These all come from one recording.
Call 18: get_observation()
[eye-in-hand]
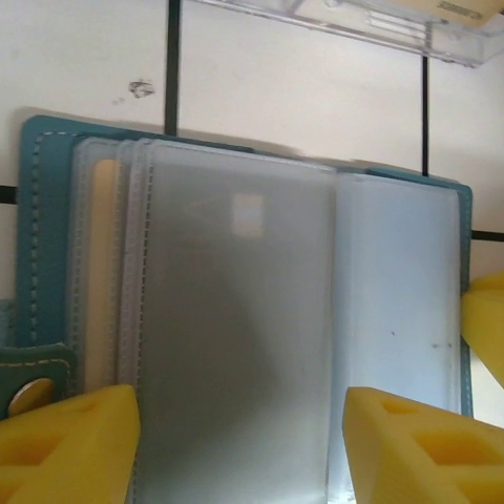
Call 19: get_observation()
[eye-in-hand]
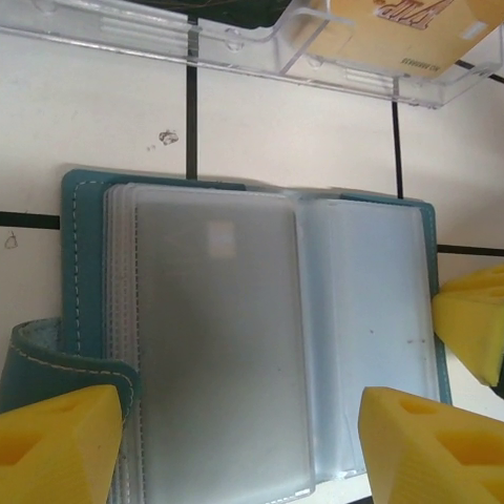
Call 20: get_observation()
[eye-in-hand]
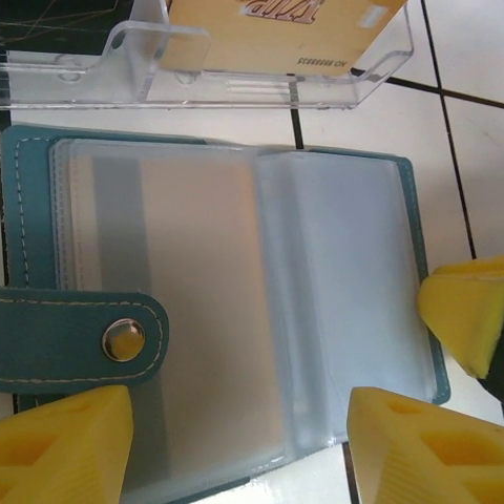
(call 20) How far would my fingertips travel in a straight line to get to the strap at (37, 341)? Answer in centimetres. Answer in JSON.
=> {"answer_cm": 4.6}
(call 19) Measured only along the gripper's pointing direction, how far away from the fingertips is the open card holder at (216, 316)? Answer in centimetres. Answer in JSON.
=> {"answer_cm": 3.3}
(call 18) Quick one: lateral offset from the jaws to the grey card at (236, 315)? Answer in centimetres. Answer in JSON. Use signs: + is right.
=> {"right_cm": -0.1}
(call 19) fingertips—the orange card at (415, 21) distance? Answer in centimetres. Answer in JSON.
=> {"answer_cm": 15.6}
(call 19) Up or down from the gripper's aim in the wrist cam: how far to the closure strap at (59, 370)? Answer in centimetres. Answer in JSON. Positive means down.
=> {"down_cm": -1.0}
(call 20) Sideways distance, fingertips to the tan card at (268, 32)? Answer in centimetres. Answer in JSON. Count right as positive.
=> {"right_cm": 0.9}
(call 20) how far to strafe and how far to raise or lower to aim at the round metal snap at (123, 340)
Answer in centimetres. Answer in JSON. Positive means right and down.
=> {"right_cm": -2.6, "down_cm": -1.3}
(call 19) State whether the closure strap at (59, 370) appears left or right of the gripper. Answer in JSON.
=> {"answer": "left"}
